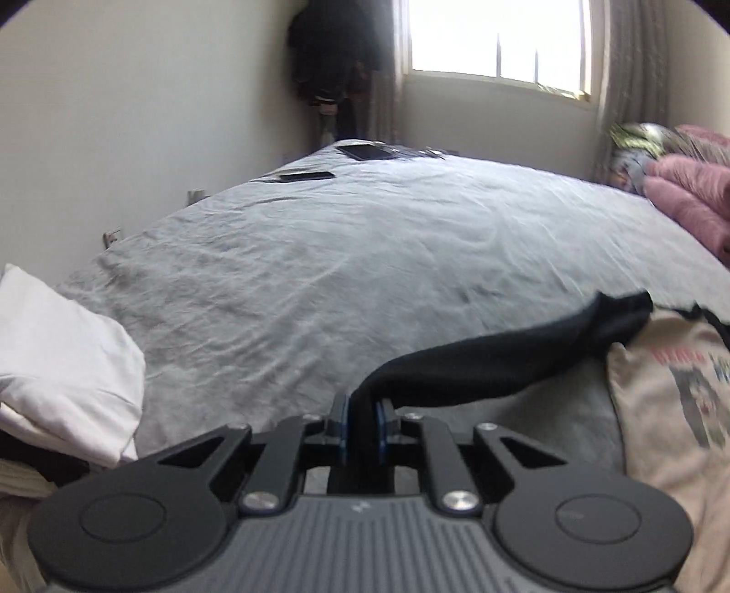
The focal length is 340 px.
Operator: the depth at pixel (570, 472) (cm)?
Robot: The camera is separated from pixel (570, 472) by 6.1 cm.
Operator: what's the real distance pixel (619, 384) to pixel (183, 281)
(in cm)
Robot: The real-world distance between pixel (619, 384) and pixel (183, 281) is approximately 53.5 cm.
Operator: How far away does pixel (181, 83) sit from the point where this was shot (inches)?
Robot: The camera sees pixel (181, 83) at a depth of 44.5 in.
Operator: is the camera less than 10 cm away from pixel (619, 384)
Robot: no
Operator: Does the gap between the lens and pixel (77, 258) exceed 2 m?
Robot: no
